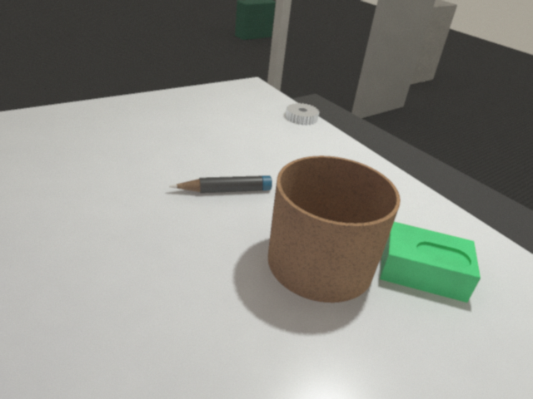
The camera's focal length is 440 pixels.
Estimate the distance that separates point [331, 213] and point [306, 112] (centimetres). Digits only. 24
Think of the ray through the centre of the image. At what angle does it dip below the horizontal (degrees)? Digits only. 35
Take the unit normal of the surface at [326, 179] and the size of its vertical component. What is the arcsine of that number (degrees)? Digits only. 1
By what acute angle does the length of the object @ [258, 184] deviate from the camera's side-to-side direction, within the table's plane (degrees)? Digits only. 12
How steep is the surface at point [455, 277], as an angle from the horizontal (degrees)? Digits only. 90
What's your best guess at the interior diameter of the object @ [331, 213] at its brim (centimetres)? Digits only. 9
